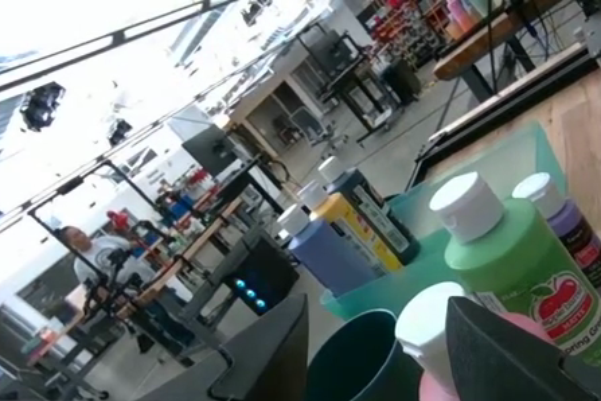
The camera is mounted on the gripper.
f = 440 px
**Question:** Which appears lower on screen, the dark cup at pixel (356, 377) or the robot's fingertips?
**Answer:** The dark cup at pixel (356, 377).

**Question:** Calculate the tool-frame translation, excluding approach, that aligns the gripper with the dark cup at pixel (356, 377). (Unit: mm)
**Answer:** 3 millimeters to the left, then 136 millimeters down.

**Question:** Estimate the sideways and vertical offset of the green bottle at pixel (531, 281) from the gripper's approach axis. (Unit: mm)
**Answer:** 71 millimeters to the right, then 24 millimeters down.

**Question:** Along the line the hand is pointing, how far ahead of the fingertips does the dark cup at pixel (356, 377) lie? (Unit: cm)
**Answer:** About 16 centimeters.

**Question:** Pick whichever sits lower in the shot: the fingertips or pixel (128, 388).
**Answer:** Pixel (128, 388).

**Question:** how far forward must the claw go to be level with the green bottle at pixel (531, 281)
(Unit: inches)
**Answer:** About 3 inches.

